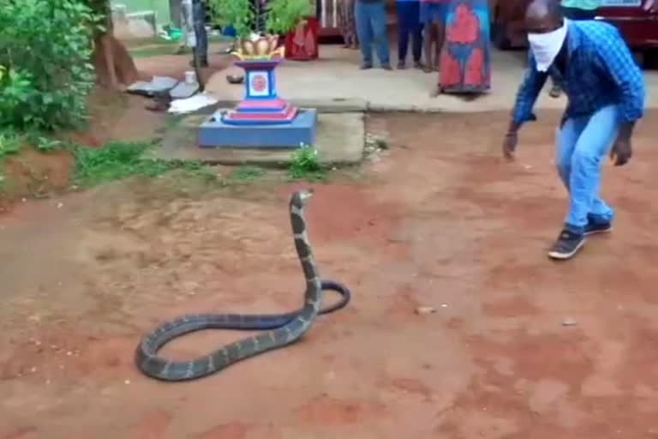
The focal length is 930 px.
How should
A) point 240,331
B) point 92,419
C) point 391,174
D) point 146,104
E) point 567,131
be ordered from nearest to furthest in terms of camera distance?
point 92,419
point 240,331
point 567,131
point 391,174
point 146,104

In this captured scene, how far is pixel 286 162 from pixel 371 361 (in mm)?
3033

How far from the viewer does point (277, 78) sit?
9.95 meters

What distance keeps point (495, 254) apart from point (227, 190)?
2.00m

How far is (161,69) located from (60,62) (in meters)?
3.68

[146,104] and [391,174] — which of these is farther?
[146,104]

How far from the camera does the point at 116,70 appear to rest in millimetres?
9070

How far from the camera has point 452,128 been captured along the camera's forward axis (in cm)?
795

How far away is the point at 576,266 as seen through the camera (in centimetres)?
475

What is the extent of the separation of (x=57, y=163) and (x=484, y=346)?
3.81 meters

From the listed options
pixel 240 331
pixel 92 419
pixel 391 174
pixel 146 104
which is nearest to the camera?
pixel 92 419

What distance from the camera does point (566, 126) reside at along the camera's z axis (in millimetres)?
4898

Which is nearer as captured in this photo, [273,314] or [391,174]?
[273,314]

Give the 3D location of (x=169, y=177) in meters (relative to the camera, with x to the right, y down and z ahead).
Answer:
(-1.11, -0.30, 6.45)

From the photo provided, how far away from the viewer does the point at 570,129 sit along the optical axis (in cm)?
488

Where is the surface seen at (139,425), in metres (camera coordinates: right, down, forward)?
(-0.68, 0.74, 3.34)

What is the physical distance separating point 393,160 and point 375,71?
11.3ft

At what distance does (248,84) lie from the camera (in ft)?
23.1

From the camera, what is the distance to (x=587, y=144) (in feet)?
15.3

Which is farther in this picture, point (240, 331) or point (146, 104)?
point (146, 104)

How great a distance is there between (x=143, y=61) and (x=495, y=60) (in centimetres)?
428

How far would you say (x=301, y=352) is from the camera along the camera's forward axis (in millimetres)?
3902

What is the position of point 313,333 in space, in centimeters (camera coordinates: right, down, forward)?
(-7, 50, 409)
